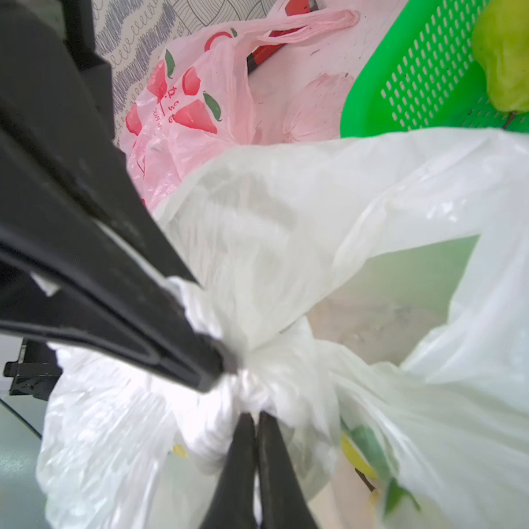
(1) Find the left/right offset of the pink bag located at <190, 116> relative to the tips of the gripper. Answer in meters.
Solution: Left by 0.073 meters.
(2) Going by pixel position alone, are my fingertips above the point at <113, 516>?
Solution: Yes.
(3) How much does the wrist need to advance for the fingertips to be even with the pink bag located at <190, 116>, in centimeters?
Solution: 30.4 centimeters.
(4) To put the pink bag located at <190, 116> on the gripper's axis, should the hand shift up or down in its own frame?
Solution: Up.
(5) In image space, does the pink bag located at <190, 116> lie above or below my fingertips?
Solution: Above.
